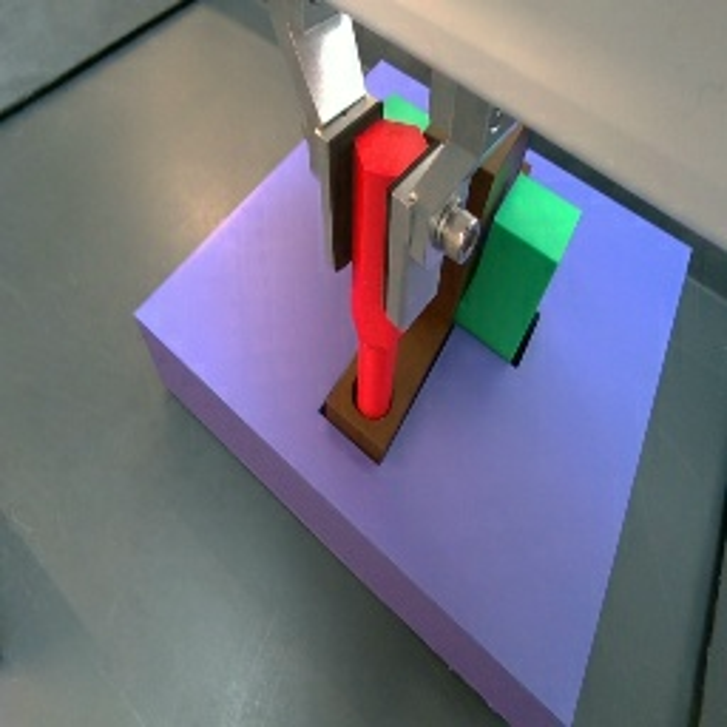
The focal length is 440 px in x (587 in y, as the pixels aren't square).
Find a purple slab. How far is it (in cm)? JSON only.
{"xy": [492, 521], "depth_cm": 18.8}
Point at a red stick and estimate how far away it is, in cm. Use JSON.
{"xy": [384, 149], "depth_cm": 12.8}
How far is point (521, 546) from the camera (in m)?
0.185
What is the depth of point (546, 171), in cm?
28.9
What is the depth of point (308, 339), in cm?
22.0
